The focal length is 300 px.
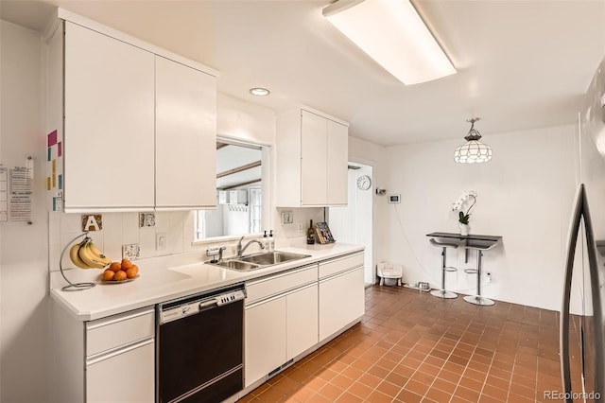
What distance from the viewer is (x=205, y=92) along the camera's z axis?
7.16 feet

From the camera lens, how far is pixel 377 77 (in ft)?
7.75

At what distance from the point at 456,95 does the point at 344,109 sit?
41.6 inches

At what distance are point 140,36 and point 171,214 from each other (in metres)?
1.25

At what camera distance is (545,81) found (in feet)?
8.09

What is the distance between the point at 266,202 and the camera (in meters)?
3.26

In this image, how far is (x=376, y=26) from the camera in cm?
165

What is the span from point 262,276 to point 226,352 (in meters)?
0.56

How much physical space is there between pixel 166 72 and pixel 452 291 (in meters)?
4.77

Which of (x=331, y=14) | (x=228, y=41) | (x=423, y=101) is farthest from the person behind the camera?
(x=423, y=101)

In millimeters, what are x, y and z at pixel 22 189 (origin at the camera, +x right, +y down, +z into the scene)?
(-1606, -68, 1717)

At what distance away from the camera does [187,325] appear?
1.81 meters

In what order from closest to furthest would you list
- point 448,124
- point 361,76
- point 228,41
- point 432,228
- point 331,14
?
point 331,14
point 228,41
point 361,76
point 448,124
point 432,228

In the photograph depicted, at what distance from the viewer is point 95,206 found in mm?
1668

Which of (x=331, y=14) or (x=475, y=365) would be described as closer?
(x=331, y=14)

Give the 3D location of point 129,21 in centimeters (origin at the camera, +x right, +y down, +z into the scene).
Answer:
(-97, -100, 167)

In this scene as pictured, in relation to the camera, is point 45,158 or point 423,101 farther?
point 423,101

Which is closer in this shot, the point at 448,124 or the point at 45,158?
the point at 45,158

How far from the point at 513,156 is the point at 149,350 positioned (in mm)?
4802

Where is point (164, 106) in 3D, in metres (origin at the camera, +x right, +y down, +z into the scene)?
(-0.90, -0.62, 1.97)

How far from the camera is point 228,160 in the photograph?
3.05m

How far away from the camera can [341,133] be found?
11.8 feet

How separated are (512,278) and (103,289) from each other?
15.9 ft
